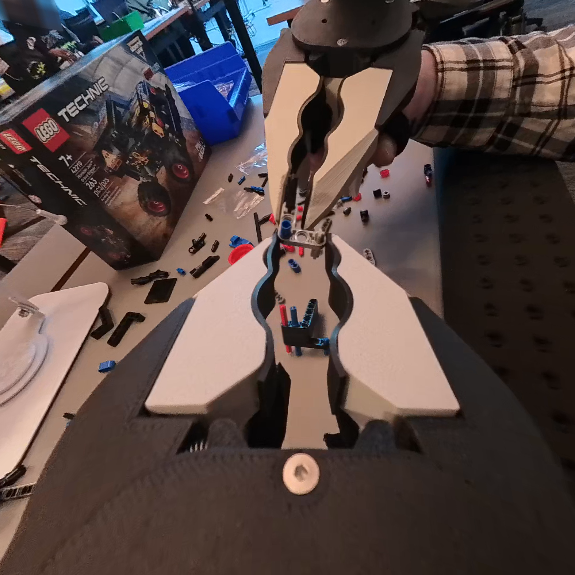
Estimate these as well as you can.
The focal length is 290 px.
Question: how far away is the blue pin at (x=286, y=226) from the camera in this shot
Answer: 13.9 cm.

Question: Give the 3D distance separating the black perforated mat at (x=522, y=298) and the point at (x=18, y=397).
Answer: 47.6 cm.

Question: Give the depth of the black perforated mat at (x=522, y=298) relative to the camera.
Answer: 18.7 cm.

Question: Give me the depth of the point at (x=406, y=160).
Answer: 33.6 cm.

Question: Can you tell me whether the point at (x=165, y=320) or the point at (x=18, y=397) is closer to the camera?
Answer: The point at (x=165, y=320).

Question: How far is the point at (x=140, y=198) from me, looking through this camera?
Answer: 37.5 cm.

